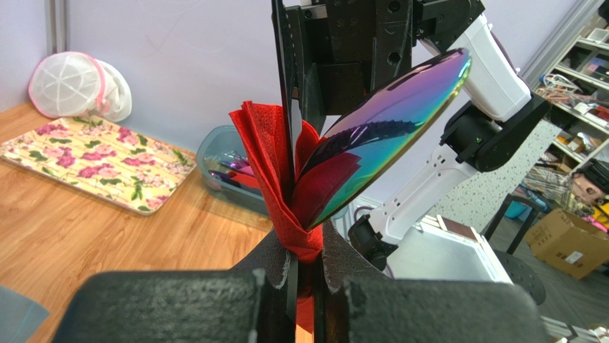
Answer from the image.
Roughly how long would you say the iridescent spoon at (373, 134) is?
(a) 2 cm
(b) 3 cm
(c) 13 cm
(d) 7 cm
(d)
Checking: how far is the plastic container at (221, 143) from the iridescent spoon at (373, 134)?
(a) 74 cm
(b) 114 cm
(a)
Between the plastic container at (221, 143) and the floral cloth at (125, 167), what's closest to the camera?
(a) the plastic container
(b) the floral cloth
(b)
